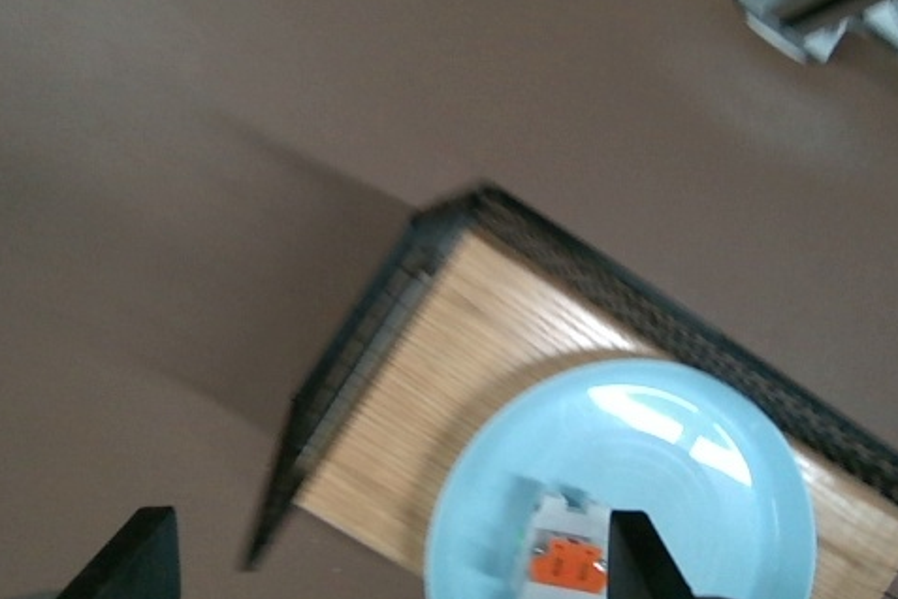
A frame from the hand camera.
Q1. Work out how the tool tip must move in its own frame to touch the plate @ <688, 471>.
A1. Right by 0.129 m; down by 0.048 m; forward by 0.179 m

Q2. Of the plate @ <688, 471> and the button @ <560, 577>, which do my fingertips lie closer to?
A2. The button

